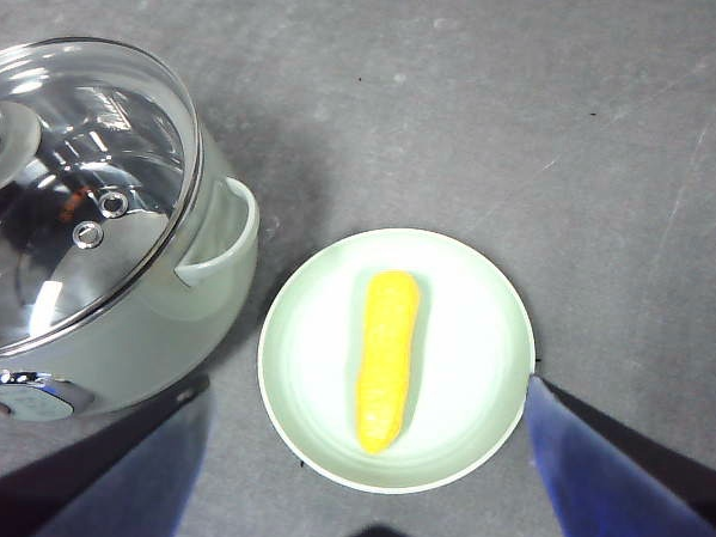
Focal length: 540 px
> How far and in which direction is the lid from the gripper's fingertips? Give it as x, y, z in cm using camera axes x right, y up, z backward.
-23.4, 11.5, -31.7
